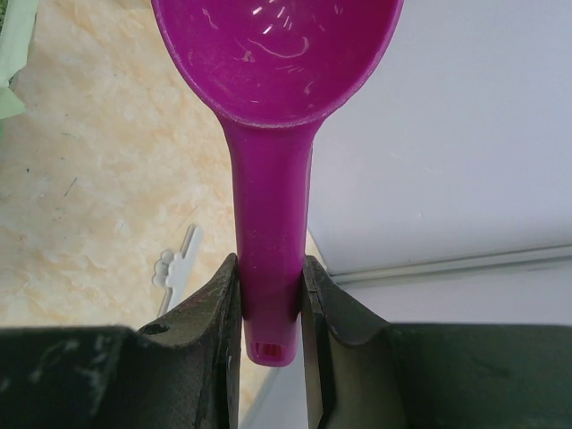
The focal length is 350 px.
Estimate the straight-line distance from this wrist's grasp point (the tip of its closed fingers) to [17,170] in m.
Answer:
0.306

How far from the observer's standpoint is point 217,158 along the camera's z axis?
0.545m

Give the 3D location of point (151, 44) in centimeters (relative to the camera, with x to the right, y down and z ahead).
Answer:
(-18.7, -24.1, 48.3)

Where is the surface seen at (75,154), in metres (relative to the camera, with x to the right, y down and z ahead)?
(-0.222, -0.067, 0.367)

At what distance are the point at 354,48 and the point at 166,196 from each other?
0.405 meters

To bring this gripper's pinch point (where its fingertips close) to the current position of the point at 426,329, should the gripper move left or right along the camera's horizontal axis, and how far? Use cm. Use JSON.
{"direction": "right", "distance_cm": 1.8}

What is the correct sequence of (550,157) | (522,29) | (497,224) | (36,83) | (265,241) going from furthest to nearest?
(497,224), (550,157), (522,29), (36,83), (265,241)

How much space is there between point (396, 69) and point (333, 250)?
1.263 feet

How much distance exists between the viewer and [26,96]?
339 millimetres

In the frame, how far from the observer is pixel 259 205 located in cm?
10.6

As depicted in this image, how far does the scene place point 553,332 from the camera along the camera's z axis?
35 millimetres

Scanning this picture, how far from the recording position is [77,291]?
0.341 metres

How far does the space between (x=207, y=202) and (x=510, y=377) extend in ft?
1.633

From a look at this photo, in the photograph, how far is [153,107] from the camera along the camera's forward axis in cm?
46.3

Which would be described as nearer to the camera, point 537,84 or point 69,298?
point 69,298

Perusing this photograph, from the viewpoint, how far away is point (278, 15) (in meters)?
0.091

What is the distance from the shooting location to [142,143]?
0.438 m

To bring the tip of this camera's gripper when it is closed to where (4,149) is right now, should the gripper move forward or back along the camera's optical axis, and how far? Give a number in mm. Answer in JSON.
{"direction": "forward", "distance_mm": 166}

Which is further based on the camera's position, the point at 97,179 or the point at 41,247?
the point at 97,179

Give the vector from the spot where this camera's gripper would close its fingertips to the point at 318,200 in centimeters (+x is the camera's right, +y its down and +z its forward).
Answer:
(7.1, -5.5, 57.7)

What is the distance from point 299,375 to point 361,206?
33.1cm

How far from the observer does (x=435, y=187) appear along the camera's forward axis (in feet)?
2.021

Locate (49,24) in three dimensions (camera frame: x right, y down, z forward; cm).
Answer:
(-25.4, -20.7, 37.2)

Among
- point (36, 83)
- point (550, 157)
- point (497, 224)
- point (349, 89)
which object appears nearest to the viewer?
point (349, 89)

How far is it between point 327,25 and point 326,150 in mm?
587

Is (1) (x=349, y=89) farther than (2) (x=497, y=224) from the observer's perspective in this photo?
No

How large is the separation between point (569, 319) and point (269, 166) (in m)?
0.560
